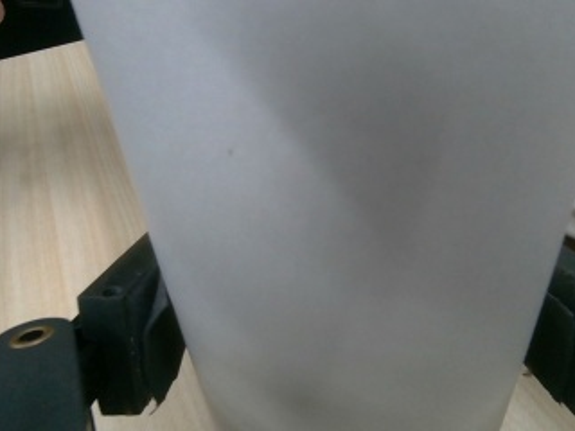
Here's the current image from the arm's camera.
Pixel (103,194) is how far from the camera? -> 20.4 centimetres
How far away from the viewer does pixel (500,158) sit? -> 3.9 centimetres
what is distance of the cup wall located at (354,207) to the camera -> 4.2 centimetres
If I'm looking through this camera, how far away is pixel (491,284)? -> 4.9 centimetres
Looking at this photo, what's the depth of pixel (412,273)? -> 4.6 centimetres
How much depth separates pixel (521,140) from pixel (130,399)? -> 2.3 centimetres
